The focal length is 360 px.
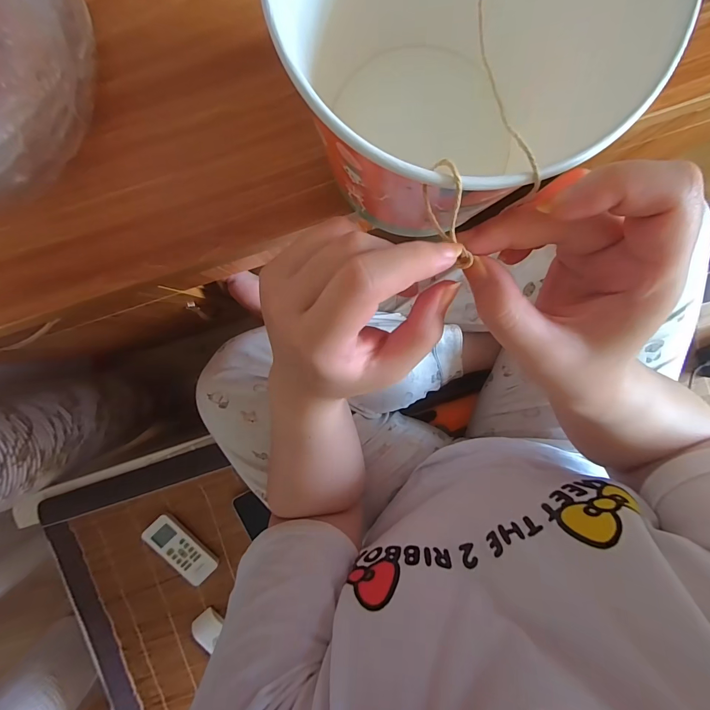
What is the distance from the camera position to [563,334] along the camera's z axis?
0.534 ft

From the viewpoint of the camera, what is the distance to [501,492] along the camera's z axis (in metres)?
0.32

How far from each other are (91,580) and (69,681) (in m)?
0.40

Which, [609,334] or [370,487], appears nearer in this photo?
[609,334]

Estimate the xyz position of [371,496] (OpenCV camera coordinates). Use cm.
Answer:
(2.0, 16.5, 42.2)

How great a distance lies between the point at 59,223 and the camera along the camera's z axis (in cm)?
26.4

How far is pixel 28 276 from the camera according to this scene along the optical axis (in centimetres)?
28.5

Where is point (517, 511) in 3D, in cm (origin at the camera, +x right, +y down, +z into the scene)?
(13.2, 12.7, 29.3)

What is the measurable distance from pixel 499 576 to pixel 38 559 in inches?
40.07

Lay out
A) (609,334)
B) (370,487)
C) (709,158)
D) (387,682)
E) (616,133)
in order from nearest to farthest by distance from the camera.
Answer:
1. (616,133)
2. (609,334)
3. (387,682)
4. (370,487)
5. (709,158)

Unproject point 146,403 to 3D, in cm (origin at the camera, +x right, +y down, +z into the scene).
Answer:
(-51.4, 11.9, 88.7)

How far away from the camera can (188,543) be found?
24.22 inches

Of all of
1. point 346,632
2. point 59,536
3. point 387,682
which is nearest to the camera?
point 387,682

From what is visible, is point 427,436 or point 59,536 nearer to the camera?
point 427,436

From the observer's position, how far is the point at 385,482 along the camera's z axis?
440mm

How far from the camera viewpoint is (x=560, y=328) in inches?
6.45

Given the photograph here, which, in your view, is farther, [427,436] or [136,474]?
[136,474]

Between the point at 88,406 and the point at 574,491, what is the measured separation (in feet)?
2.69

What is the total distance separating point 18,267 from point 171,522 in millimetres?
483

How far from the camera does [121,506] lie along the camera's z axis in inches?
24.06

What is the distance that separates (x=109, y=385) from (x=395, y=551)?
0.77m

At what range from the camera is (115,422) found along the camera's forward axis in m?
0.82

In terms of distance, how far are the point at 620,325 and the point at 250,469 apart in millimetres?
389
